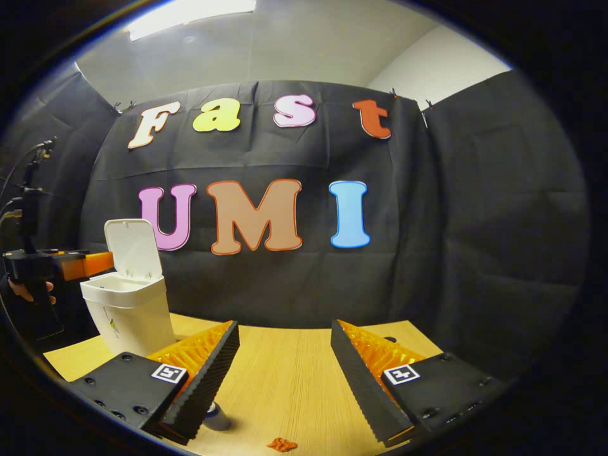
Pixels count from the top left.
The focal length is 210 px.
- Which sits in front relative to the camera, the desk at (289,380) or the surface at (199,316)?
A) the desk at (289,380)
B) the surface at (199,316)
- A
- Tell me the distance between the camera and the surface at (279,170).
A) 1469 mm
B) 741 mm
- B
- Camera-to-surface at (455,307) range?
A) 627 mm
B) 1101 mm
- A
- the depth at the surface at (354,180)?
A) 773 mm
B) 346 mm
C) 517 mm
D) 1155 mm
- A
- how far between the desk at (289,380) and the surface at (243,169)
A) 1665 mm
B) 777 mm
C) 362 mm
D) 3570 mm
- B
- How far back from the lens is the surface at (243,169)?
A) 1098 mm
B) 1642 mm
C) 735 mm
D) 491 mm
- C
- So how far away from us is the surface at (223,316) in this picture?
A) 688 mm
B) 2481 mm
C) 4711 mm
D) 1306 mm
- A
